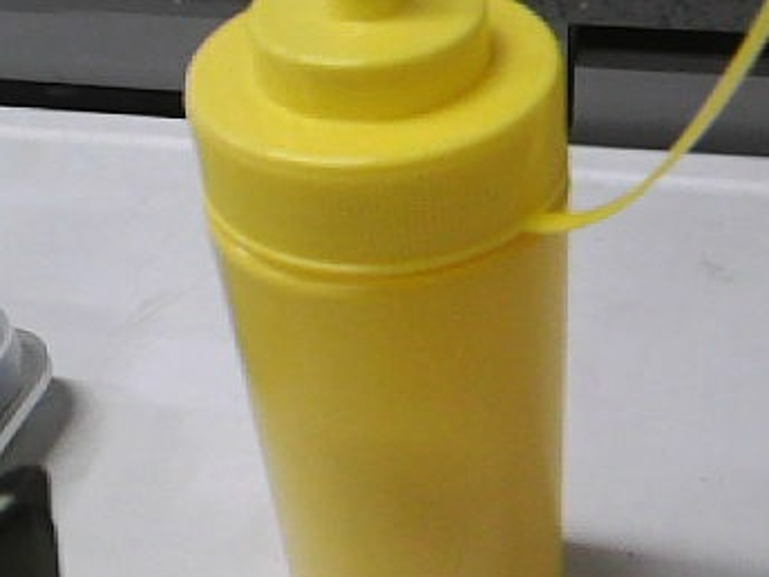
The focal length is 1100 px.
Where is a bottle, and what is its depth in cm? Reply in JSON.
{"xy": [376, 110], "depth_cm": 16.1}
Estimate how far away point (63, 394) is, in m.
0.350
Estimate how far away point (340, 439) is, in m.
0.189
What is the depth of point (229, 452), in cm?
32.7
